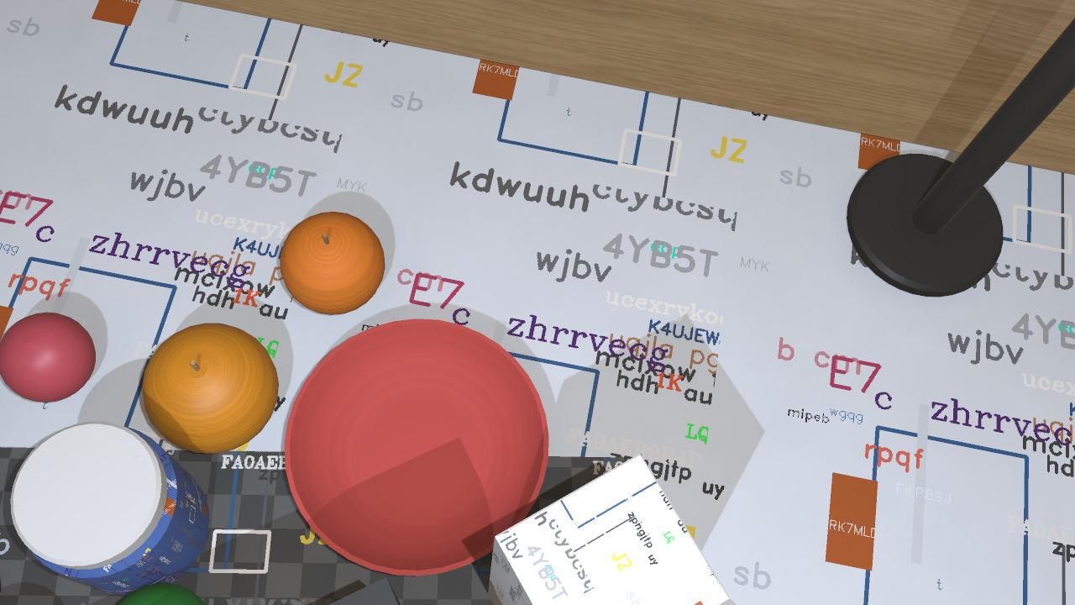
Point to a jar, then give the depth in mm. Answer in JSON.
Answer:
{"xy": [109, 508], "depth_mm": 528}

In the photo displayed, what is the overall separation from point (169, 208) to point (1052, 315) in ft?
1.94

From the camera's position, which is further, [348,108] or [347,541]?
[348,108]

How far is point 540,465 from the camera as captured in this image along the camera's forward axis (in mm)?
621

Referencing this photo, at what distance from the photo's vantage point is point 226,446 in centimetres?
60.7

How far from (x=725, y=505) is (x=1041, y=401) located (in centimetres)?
22.3

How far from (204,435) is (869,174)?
464 millimetres

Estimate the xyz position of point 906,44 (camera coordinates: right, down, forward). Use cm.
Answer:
(55.9, -39.1, 161.2)

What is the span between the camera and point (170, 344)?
602 mm

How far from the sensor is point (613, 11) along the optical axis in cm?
160.3

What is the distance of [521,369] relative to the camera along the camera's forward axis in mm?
641

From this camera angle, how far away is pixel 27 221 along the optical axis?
69.4 centimetres

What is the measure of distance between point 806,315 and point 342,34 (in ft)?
1.25

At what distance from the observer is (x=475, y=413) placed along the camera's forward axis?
2.156 feet

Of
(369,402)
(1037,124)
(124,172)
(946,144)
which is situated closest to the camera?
(1037,124)

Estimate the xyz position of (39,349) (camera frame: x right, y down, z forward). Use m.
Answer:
(-0.285, 0.027, 0.608)

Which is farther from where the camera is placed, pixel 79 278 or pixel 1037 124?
pixel 79 278

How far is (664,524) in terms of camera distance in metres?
0.45
